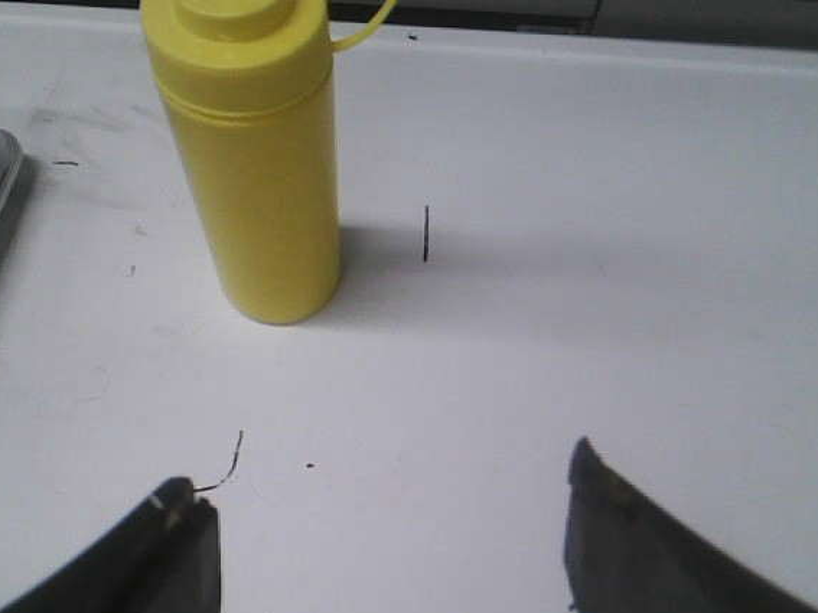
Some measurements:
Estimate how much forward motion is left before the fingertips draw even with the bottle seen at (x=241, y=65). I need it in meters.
0.137 meters.
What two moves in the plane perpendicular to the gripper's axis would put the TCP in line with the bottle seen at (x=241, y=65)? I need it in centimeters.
Left: 4.5 centimeters and up: 7.0 centimeters.
